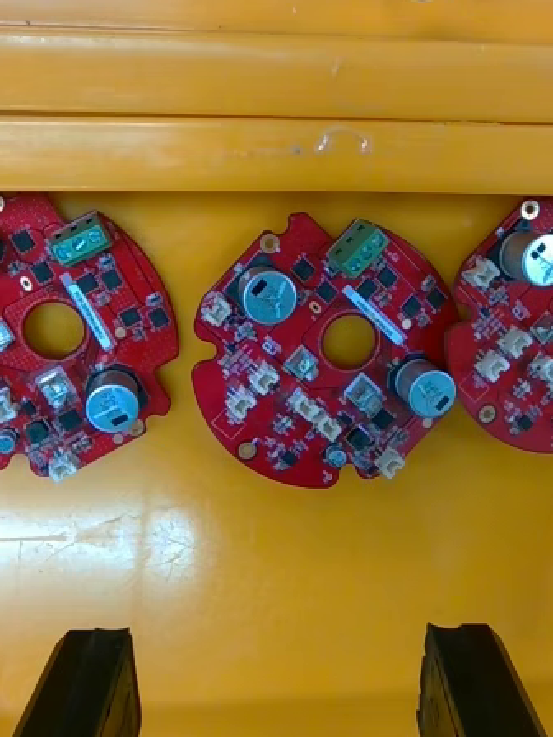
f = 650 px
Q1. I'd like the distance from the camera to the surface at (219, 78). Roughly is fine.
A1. About 13 centimetres

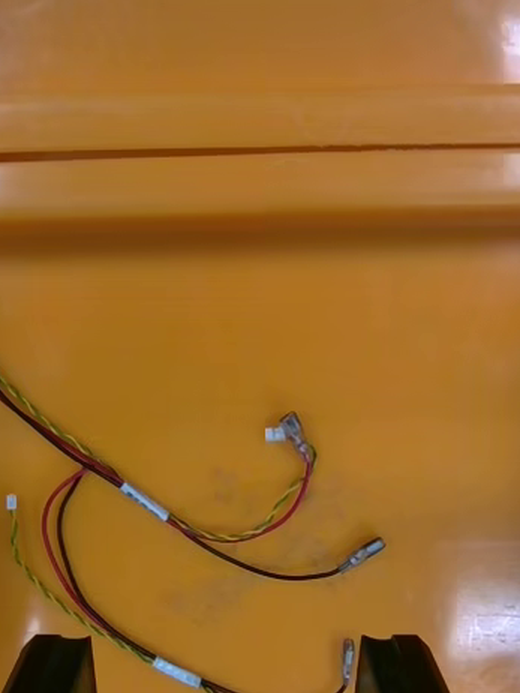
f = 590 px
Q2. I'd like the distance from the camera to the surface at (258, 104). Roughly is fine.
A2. About 16 centimetres

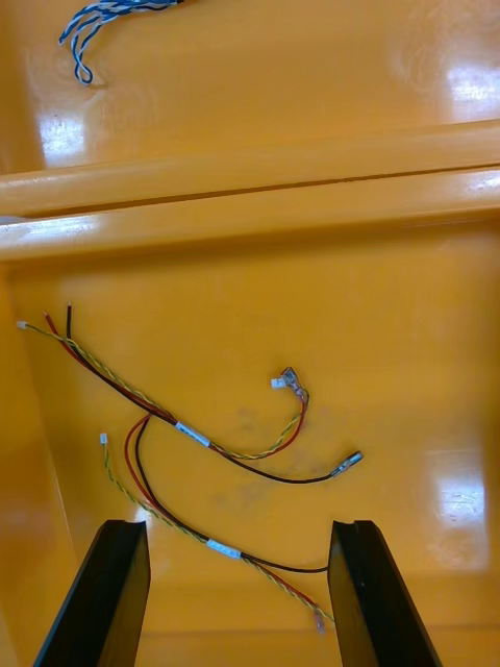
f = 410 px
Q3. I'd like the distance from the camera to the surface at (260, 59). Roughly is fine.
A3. About 20 centimetres

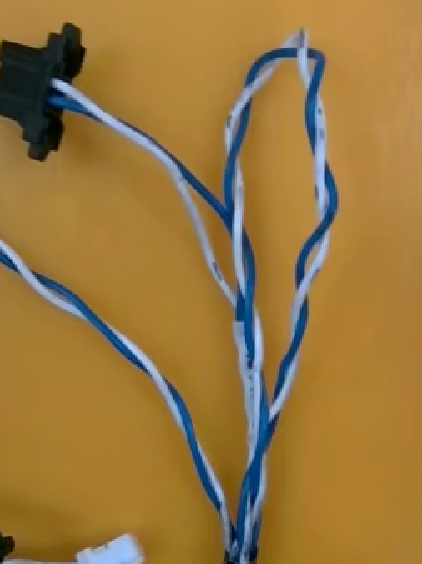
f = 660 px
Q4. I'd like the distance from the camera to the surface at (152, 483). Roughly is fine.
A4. About 9 centimetres

